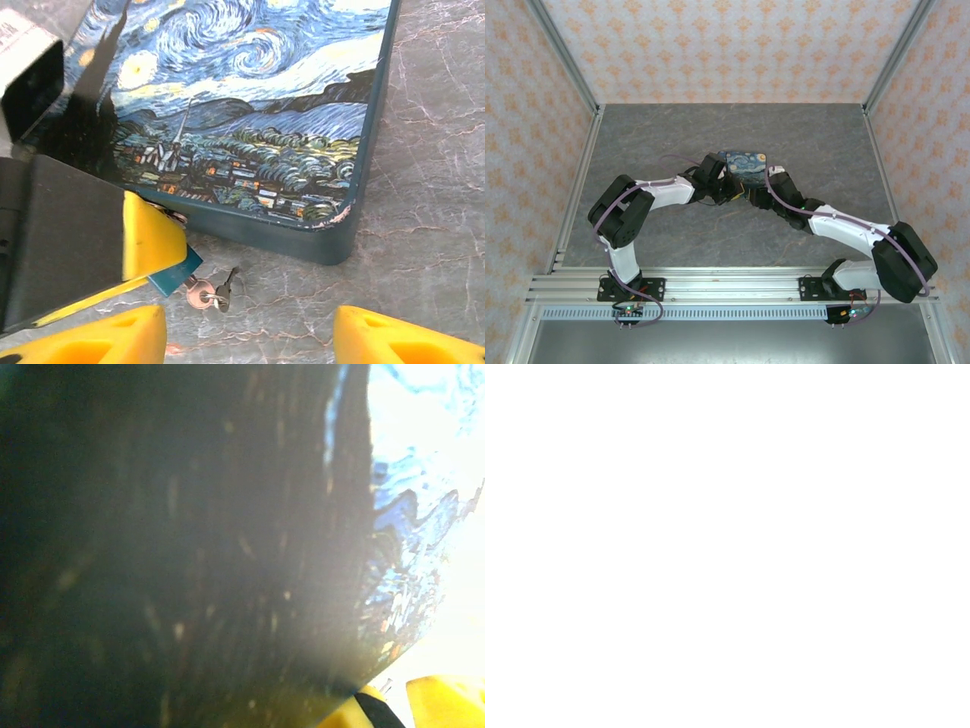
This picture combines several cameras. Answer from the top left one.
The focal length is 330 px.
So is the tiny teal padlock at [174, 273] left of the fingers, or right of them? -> left
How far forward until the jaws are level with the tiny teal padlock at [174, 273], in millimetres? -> 56 millimetres
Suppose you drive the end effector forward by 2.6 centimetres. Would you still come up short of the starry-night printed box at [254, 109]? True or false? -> true
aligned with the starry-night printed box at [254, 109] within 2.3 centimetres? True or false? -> false
